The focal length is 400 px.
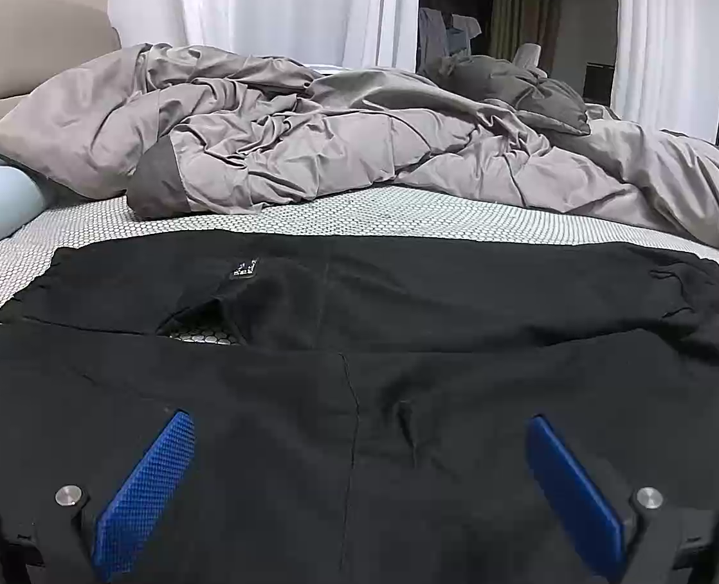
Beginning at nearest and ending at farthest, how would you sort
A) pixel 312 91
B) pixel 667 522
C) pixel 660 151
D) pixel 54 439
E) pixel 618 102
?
pixel 667 522
pixel 54 439
pixel 660 151
pixel 312 91
pixel 618 102

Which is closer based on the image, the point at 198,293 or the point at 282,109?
the point at 198,293

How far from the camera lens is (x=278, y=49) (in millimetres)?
1959

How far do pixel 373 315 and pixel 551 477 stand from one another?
21.5cm

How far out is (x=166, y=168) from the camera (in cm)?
60.5

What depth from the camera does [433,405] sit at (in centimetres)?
21.8

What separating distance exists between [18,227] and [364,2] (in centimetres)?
199.1

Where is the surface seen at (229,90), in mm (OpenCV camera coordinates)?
(-292, -461, 794)

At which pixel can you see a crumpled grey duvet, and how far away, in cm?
(304, 137), 71.0 cm

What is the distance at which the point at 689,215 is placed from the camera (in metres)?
0.597

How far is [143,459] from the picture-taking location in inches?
3.07

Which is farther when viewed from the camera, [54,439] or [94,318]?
[94,318]

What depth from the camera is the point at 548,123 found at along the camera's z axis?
74.0cm

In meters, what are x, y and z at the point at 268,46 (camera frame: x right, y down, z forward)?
(-0.516, -1.413, 1.944)

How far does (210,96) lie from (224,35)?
5.130 ft

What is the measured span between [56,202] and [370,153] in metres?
0.694

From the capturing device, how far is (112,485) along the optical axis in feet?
0.223

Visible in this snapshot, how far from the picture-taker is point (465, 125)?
759 mm
